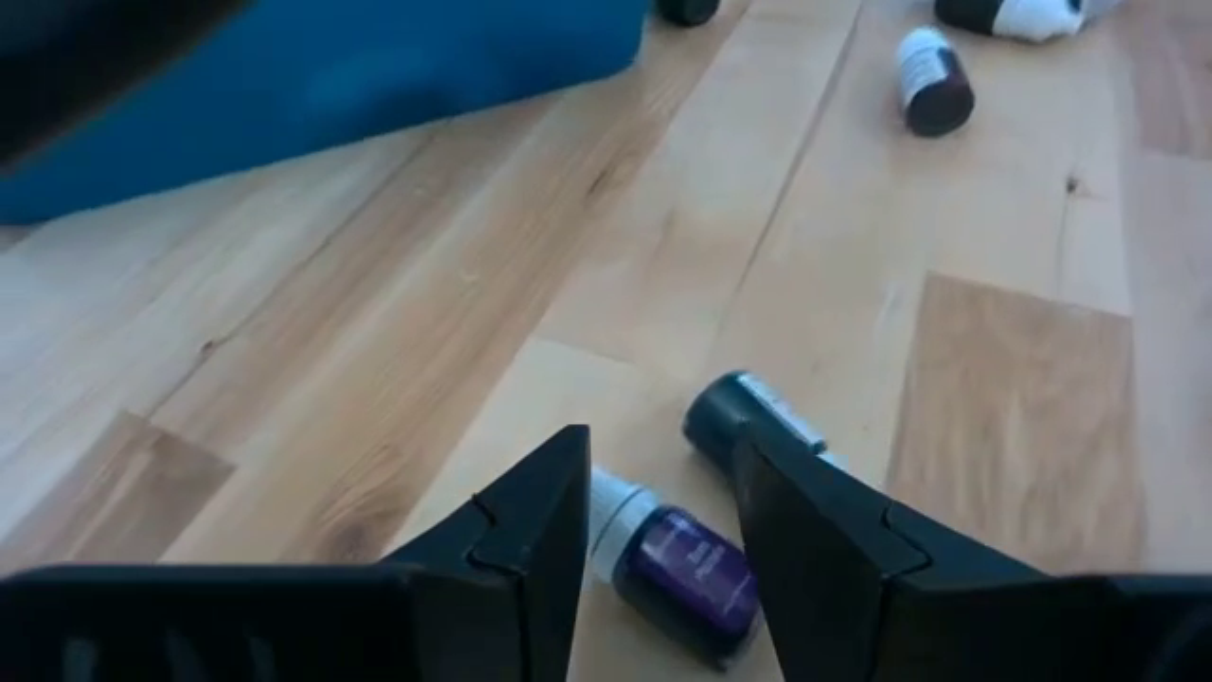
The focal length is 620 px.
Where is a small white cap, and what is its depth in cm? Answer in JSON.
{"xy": [625, 502], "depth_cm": 10.8}
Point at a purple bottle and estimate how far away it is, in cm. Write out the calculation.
Location: (675, 569)
Edges: (635, 607), (696, 520)
Size in the image = √((696 − 635)² + (607 − 520)²) = 106 px
Real size ≈ 1.7 cm
Distance from the camera = focal length × real size / size in the image = 620 × 1.7 / 106 = 9.9 cm
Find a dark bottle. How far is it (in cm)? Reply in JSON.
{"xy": [739, 400], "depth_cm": 11.9}
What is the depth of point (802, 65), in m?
0.226
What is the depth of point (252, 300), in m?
0.170
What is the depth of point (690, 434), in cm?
12.4
